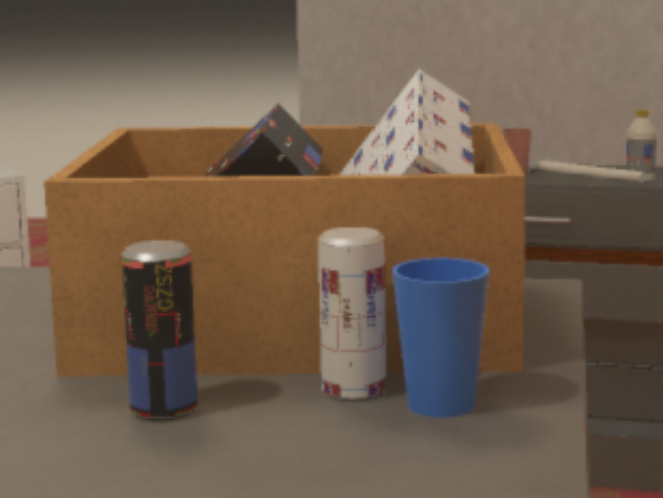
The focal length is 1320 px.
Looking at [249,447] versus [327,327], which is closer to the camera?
[249,447]

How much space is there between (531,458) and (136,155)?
616 mm

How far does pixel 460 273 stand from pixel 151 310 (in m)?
0.25

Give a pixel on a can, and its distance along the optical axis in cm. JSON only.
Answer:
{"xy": [352, 314], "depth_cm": 104.5}

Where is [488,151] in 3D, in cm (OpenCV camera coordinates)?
(15.8, -9.8, 131.9)

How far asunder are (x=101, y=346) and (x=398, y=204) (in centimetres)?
28.1

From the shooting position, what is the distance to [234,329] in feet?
3.71

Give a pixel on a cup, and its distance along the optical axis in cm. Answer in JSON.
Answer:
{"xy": [440, 331], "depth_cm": 100.3}

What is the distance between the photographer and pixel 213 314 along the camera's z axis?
112.7 centimetres

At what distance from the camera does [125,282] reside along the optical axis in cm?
101.8

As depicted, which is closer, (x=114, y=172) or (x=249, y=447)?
(x=249, y=447)

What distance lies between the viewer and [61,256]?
1121 mm

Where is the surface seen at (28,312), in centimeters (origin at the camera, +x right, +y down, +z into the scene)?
(-30.3, 6.3, 134.0)

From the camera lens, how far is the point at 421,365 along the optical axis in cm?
101.8

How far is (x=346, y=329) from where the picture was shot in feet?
3.44

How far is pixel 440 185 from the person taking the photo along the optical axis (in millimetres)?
1092

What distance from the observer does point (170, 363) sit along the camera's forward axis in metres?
1.02

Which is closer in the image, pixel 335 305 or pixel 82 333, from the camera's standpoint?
pixel 335 305

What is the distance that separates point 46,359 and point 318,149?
0.33m
